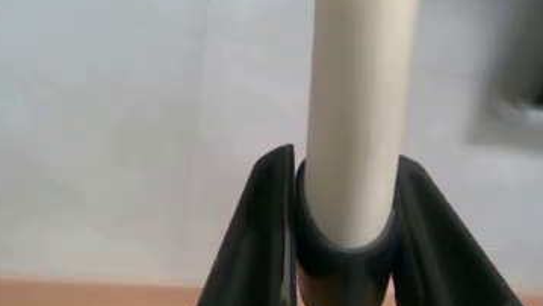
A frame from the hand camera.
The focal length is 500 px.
How far off is the point at (439, 111) from the point at (77, 265)? (Unit: inches)
23.5
The point at (439, 111) is further than the point at (145, 12) by how much? (Unit: inches)
4.8
So how far away from us is the point at (158, 103) in this picture? (Unit: inches)
26.1
What's the distance from my viewpoint to the point at (38, 214)? (Unit: inches)
27.8
How far is the point at (145, 12) located from the point at (97, 140)? (Unit: inches)
7.1
From where this photo was taken, how far away is the point at (77, 265)? (Unit: inches)
29.6
